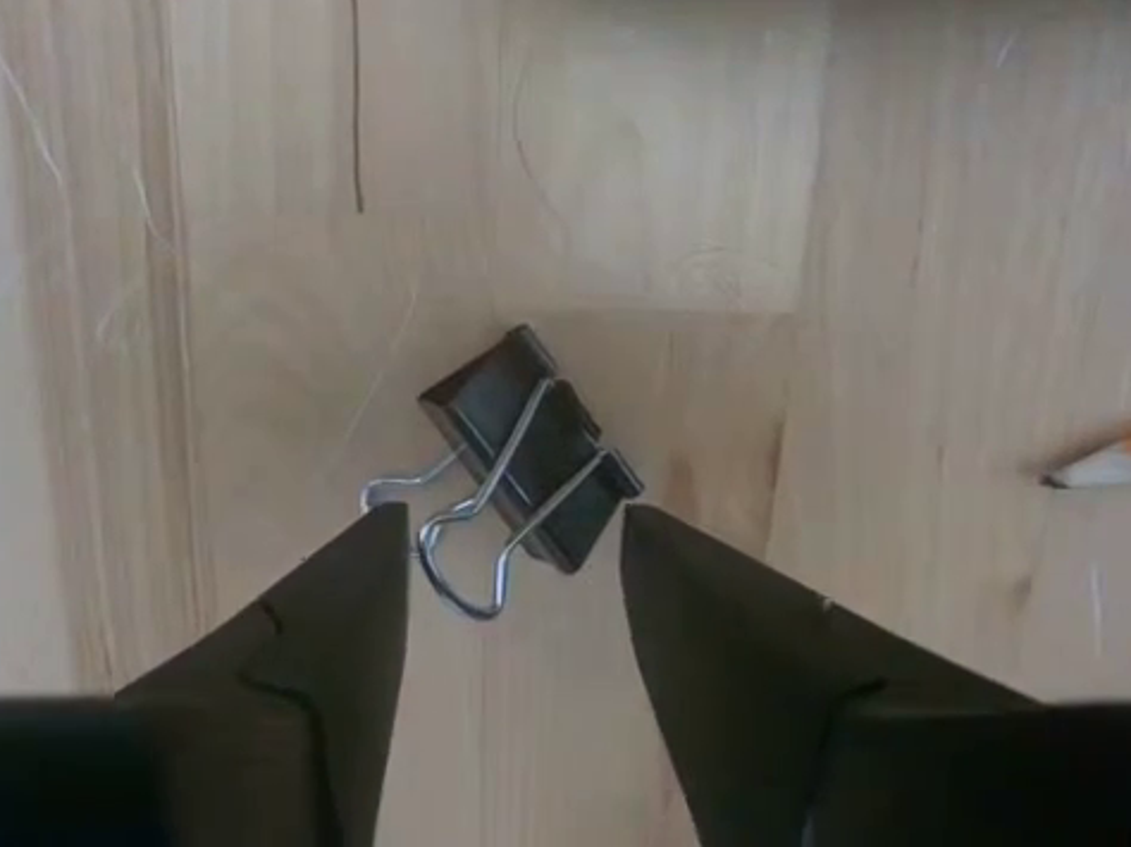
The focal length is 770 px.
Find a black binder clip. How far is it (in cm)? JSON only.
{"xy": [514, 421], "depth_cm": 11.0}
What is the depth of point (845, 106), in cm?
10.7
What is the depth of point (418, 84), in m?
0.11
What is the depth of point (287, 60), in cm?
10.5
